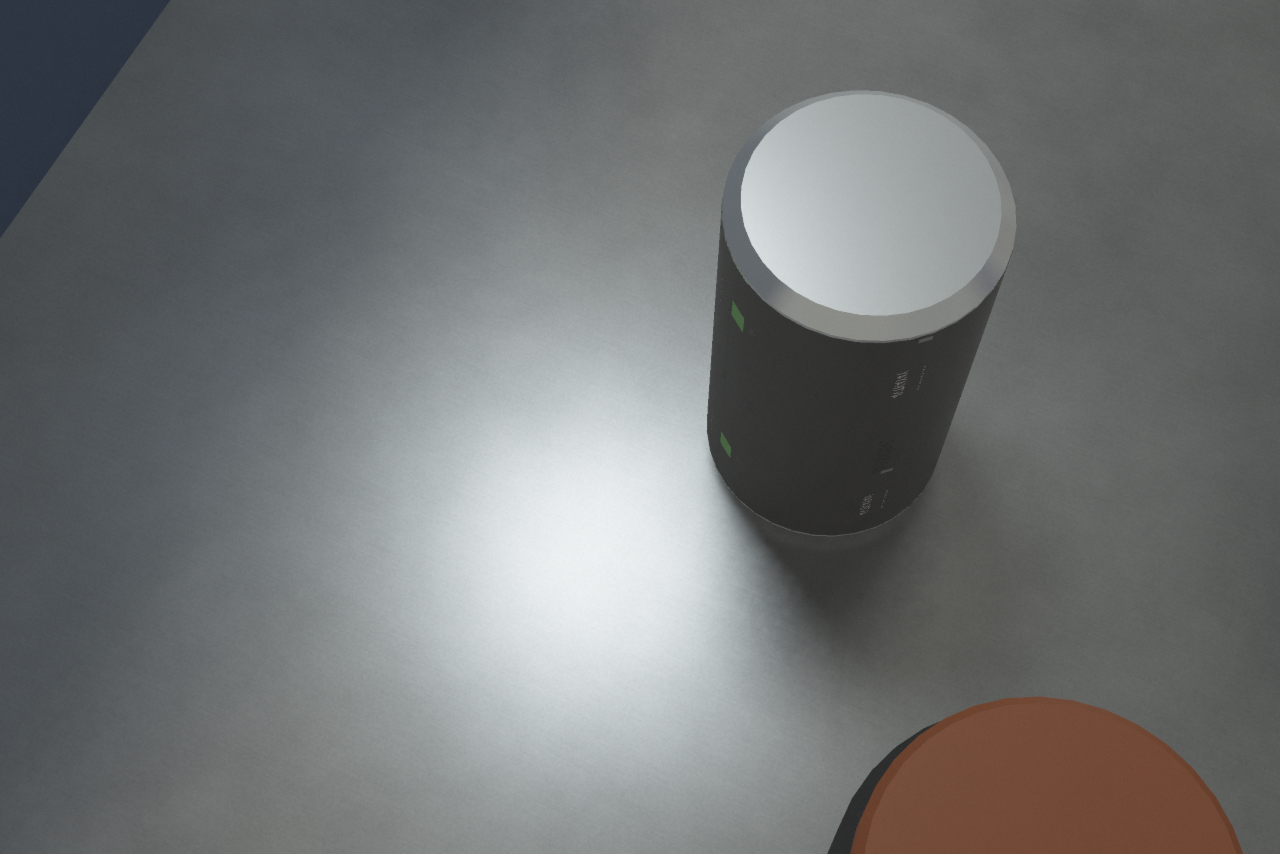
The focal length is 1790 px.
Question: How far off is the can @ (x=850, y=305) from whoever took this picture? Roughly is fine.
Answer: Approximately 39 centimeters.

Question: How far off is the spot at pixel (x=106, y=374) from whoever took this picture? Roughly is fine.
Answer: Approximately 52 centimeters.

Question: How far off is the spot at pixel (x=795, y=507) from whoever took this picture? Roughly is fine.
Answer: Approximately 48 centimeters.

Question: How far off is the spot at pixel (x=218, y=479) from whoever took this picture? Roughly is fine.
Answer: Approximately 50 centimeters.

